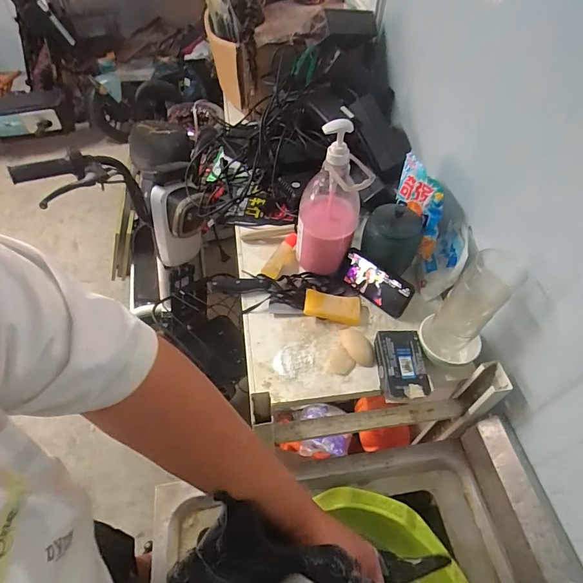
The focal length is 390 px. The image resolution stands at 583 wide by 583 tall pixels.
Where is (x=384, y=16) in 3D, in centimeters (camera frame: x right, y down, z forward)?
(22.7, -67.0, 94.7)

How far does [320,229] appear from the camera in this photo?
72.4 cm

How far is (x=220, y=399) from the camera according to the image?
1.351 ft

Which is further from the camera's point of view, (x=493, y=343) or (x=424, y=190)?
(x=424, y=190)

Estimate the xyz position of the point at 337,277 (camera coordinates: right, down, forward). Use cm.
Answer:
(9.2, -2.8, 77.5)

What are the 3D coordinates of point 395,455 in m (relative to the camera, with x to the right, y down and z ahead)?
(0.190, 0.299, 0.709)

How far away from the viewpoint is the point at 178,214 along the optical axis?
3.327 ft

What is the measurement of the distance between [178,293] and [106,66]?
2.022m

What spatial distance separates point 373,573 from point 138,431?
10.81 inches

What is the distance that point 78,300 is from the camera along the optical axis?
1.066ft

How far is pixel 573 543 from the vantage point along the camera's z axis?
1.725 ft

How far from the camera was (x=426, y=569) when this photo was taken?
45.3 cm

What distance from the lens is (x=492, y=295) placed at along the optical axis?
0.554 m

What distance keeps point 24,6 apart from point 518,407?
106.65 inches

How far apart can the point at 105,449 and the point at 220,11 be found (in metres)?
1.478

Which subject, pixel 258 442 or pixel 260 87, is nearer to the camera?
pixel 258 442

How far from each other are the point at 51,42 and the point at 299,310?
233.5cm

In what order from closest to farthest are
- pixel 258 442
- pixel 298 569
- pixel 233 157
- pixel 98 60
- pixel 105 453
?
1. pixel 298 569
2. pixel 258 442
3. pixel 233 157
4. pixel 105 453
5. pixel 98 60

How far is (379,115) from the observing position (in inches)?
35.05

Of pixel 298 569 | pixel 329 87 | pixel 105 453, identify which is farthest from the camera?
pixel 105 453

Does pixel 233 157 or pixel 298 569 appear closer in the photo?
pixel 298 569

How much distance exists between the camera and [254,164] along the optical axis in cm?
95.7

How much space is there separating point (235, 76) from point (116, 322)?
1.028 m
